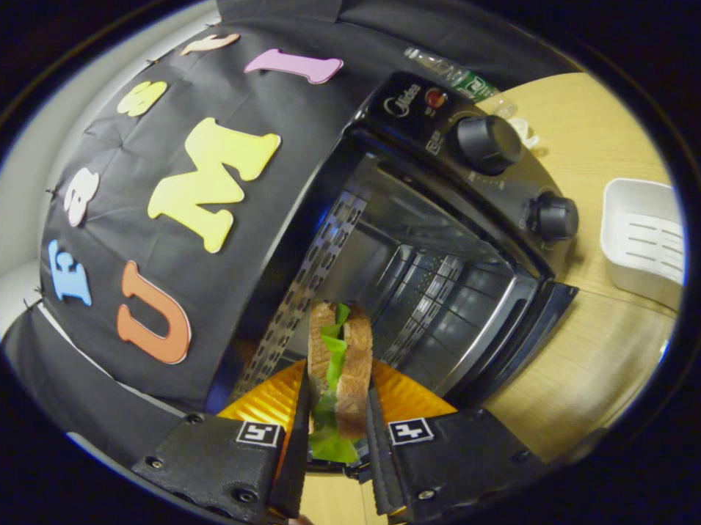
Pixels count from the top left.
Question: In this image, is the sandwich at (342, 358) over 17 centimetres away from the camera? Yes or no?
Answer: No

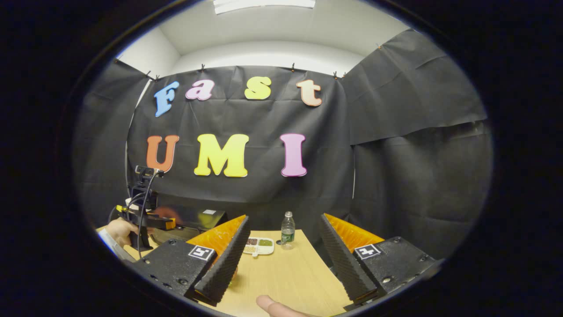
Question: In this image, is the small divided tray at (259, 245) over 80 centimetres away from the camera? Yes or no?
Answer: No

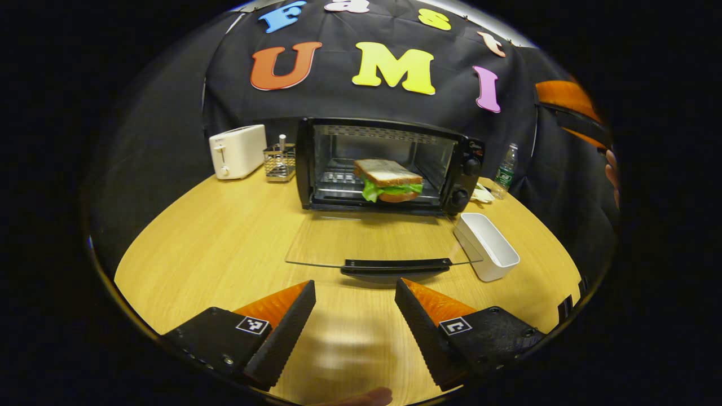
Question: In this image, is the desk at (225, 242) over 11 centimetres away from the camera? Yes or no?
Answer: Yes

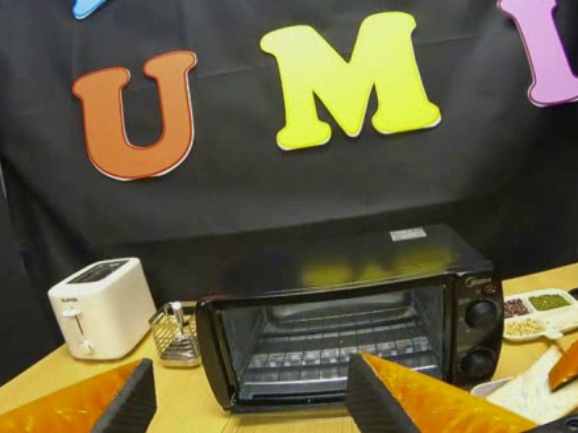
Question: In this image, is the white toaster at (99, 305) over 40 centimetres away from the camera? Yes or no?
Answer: Yes

